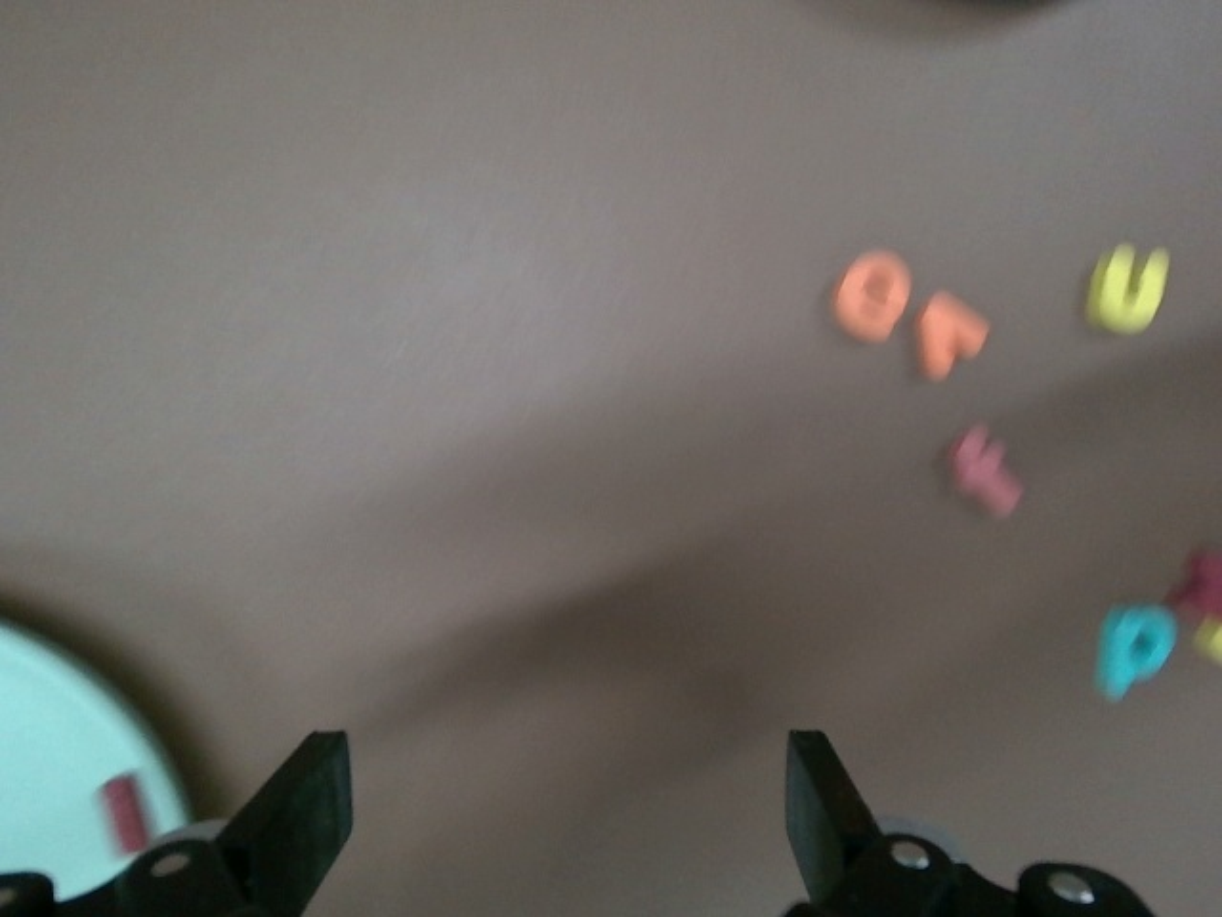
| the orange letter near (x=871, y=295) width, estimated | 0.9 inches. |
